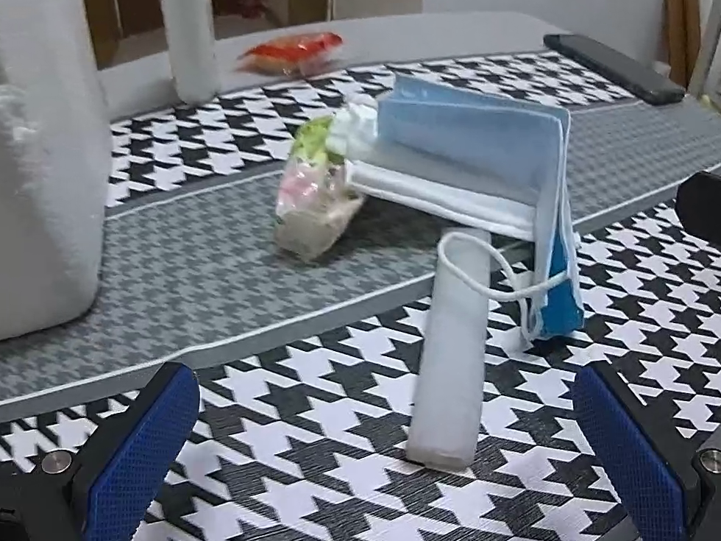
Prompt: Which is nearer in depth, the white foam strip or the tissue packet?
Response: The white foam strip.

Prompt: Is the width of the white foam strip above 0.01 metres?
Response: Yes.

